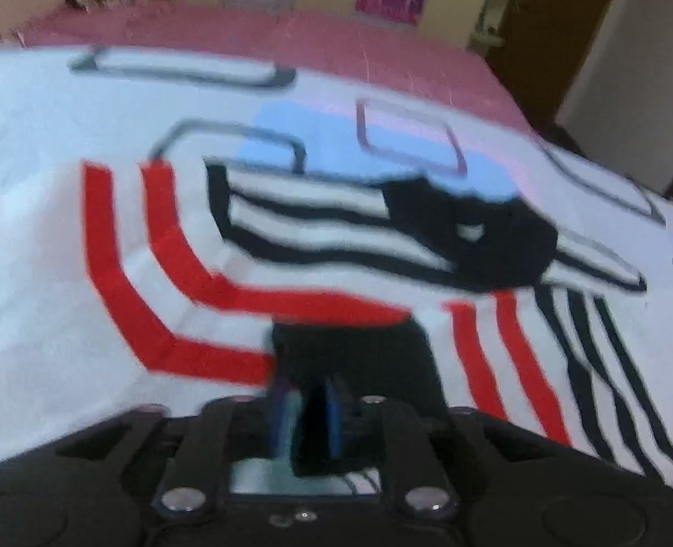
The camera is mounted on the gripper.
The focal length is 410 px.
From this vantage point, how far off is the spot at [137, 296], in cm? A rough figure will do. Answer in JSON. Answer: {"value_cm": 17}
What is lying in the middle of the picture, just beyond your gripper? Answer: A striped garment
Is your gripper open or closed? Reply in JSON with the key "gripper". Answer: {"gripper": "open"}
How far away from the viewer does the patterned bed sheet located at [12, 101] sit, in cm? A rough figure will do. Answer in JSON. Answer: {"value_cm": 26}
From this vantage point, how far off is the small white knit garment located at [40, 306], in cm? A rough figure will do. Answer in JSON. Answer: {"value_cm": 14}
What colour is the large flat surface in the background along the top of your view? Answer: It is pink.
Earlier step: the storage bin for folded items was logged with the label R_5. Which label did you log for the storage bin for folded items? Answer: The storage bin was logged with the label R_5.
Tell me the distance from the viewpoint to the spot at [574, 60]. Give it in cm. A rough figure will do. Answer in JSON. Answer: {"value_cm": 246}
